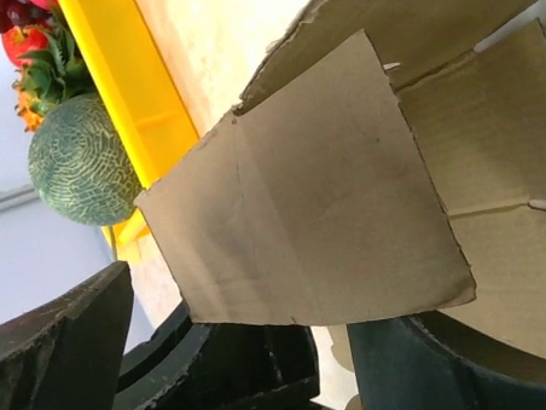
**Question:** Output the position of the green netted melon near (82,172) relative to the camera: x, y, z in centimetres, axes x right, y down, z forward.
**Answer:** [-13.6, -2.7, 38.4]

